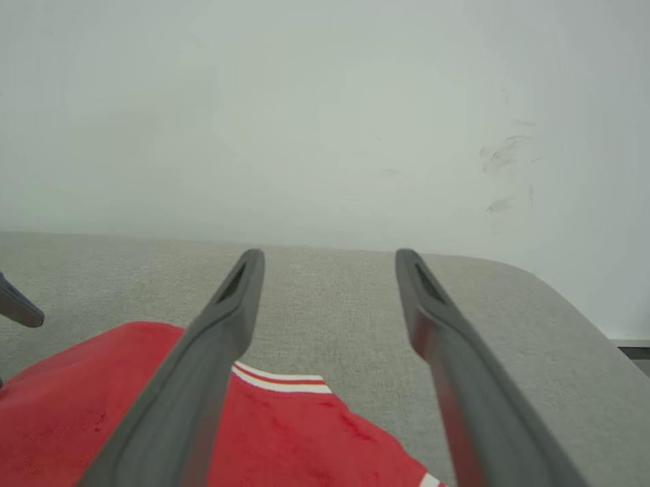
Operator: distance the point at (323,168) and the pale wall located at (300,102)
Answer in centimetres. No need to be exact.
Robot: Best guess: 11 cm.
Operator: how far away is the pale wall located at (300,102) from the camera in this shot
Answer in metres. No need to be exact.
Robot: Estimated at 0.52 m.
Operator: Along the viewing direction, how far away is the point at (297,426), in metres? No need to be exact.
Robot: Approximately 0.20 m.
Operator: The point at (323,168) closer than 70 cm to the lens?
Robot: yes
